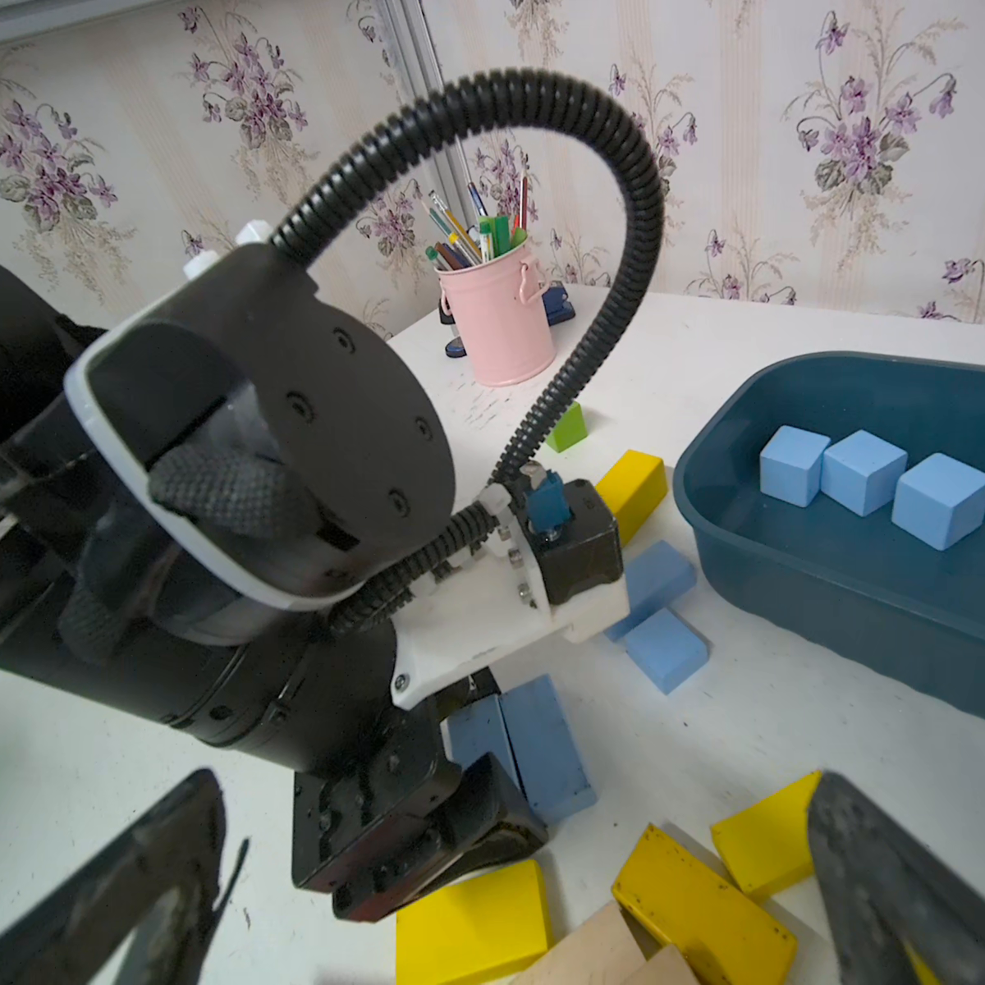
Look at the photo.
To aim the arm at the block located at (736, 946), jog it 7 cm to the right and 13 cm down.
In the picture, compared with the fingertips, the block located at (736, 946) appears lower.
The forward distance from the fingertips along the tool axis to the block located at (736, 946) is 4 cm.
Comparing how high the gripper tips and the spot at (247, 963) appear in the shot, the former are higher.
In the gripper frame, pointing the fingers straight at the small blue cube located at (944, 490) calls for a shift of 22 cm to the right and 4 cm down.
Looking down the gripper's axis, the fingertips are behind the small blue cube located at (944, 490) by 20 cm.
